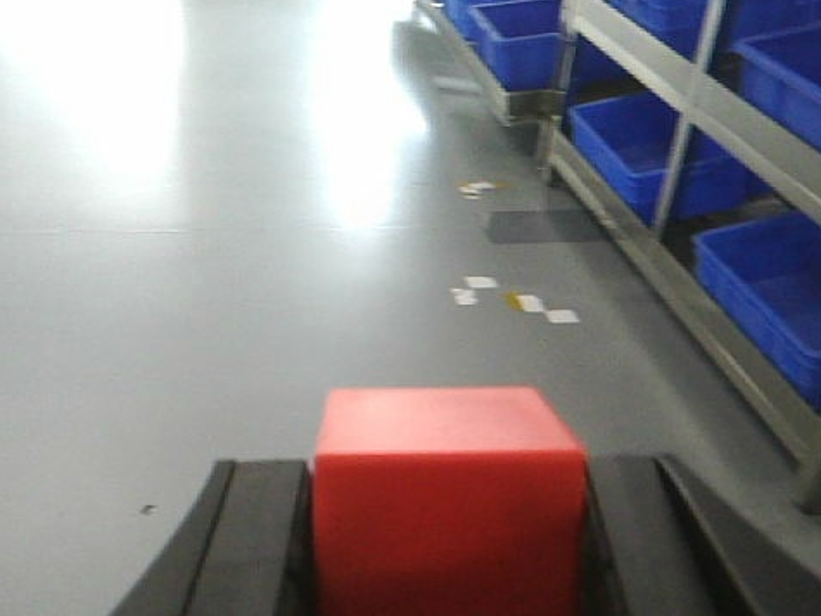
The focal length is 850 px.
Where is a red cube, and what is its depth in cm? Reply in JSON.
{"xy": [450, 492], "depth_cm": 10.1}
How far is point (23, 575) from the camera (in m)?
1.254
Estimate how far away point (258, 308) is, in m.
1.861
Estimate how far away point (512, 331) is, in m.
1.898
